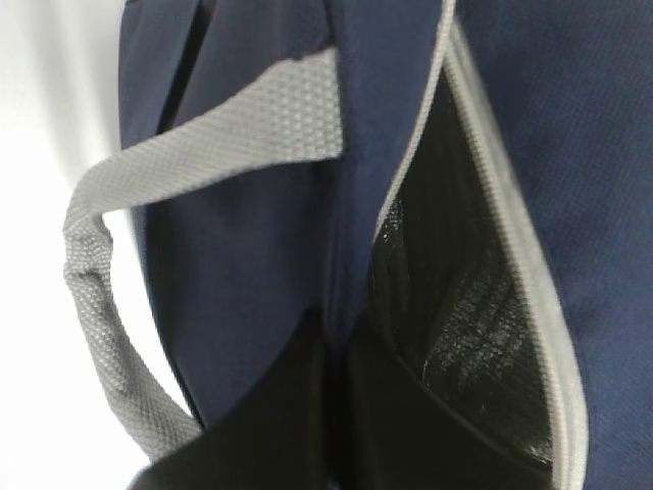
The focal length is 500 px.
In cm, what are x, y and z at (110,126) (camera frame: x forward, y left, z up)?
(27.6, 11.8, 5.6)

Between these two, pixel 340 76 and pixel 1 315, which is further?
pixel 1 315

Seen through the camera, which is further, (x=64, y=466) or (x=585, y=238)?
(x=64, y=466)

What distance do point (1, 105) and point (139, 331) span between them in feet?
0.47

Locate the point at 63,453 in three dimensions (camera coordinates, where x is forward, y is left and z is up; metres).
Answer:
(0.296, 0.153, -0.132)

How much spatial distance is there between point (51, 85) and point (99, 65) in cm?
2.6

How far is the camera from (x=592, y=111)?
9.0cm

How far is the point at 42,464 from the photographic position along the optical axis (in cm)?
29.3

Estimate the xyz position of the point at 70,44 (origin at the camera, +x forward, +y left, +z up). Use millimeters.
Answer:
(265, 133, 96)

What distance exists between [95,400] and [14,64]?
0.19 meters

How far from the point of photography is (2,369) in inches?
11.02

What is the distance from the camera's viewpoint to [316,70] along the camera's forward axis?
0.283 ft

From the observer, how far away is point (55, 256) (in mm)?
279

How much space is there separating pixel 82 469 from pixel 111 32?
25.0 cm

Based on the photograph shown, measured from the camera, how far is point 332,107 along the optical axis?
88 mm

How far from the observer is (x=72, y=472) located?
11.76 inches

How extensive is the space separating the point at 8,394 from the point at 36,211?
0.10 meters

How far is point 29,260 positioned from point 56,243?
0.02m

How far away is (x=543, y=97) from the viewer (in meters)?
0.09

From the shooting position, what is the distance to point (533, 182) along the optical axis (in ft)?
0.30

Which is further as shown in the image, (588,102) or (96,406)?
(96,406)
